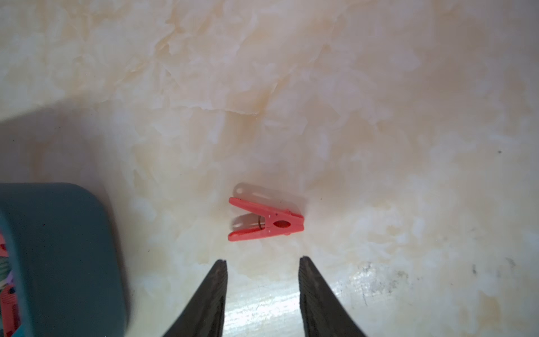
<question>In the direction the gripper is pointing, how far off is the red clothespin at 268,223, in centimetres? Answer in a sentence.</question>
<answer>The gripper's remaining advance to be level with the red clothespin at 268,223 is 4.2 centimetres.</answer>
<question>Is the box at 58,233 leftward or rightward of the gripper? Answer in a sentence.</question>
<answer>Measured against the claw, the box at 58,233 lies left.</answer>
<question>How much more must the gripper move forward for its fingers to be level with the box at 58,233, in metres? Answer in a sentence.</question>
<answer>To be level with the box at 58,233, the gripper must still advance 0.022 metres.</answer>
